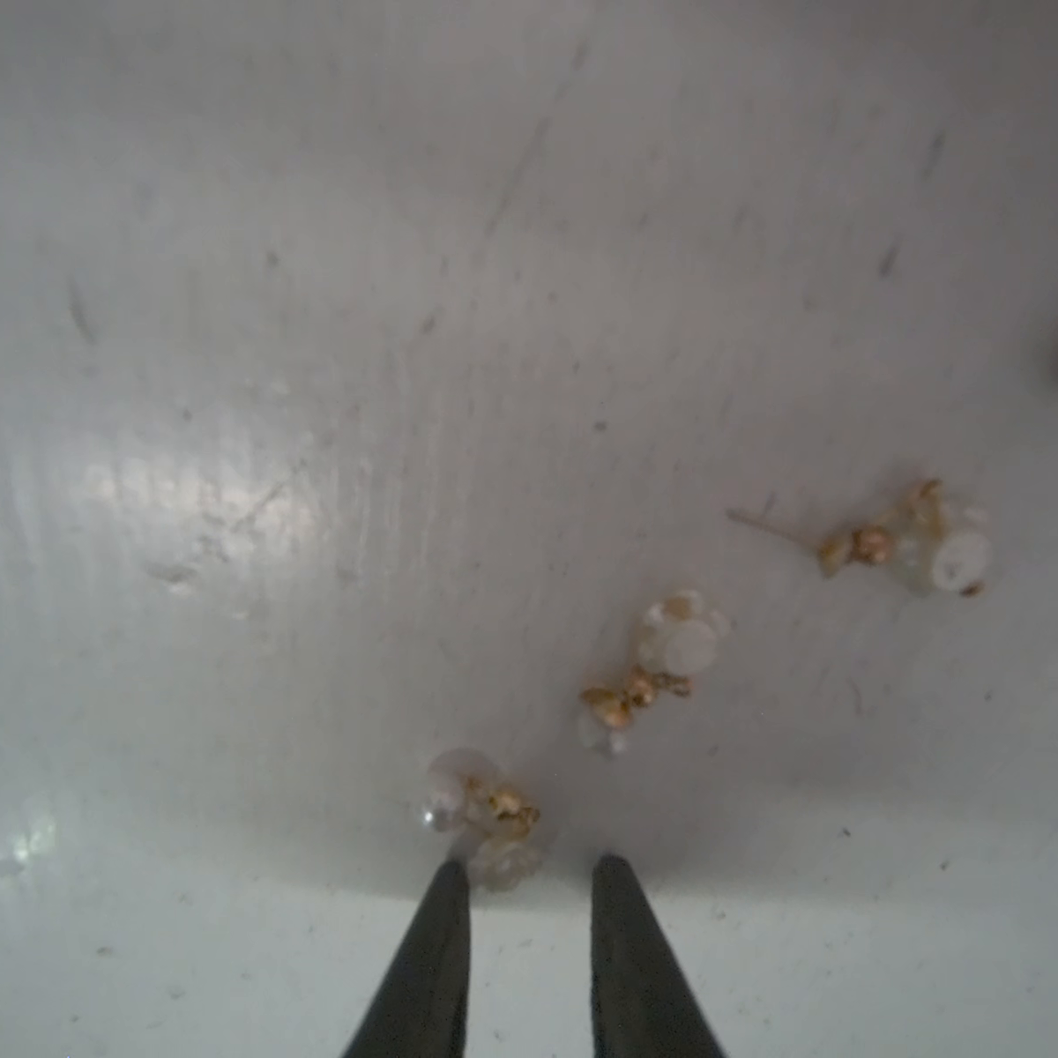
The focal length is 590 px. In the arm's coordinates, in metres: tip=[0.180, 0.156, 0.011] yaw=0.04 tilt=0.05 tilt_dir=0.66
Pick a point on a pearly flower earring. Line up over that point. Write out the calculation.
Pearly flower earring: at (470, 802)
Where the gripper would land: (506, 885)
Error right in the image ≈ -0.006 m
Error up in the image ≈ 0.018 m
Image right, in the arm's axes = (cos(yaw), sin(yaw)) = (cos(0.04), sin(0.04)) = (0.999, 0.040)
Image up, in the arm's axes = (-sin(yaw), cos(yaw)) = (-0.040, 0.999)
Move = error right × image right + error up × image up = -0.006 × (0.999, 0.040) + 0.018 × (-0.040, 0.999) = (-0.007, 0.018) m
Target = tip + move = (0.180, 0.156) + (-0.007, 0.018) = (0.173, 0.174) m
Length of the move = √((-0.007)² + 0.018²) = 0.019 m
Lined up to begin with (within 0.02 m)? 0.019 < 0.02, so yes
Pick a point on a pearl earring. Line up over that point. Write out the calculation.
Pearl earring: at (681, 629)
Where the gripper would land: (506, 885)
Error right in the image ≈ 0.021 m
Error up in the image ≈ 0.045 m
Image right, in the arm's axes = (cos(yaw), sin(yaw)) = (cos(0.04), sin(0.04)) = (0.999, 0.040)
Image up, in the arm's axes = (-sin(yaw), cos(yaw)) = (-0.040, 0.999)
Move = error right × image right + error up × image up = 0.021 × (0.999, 0.040) + 0.045 × (-0.040, 0.999) = (0.019, 0.046) m
Target = tip + move = (0.180, 0.156) + (0.019, 0.046) = (0.199, 0.202) m
Length of the move = √(0.019² + 0.046²) = 0.050 m
Lined up to begin with (within 0.02 m)? 0.050 ≥ 0.02, so no
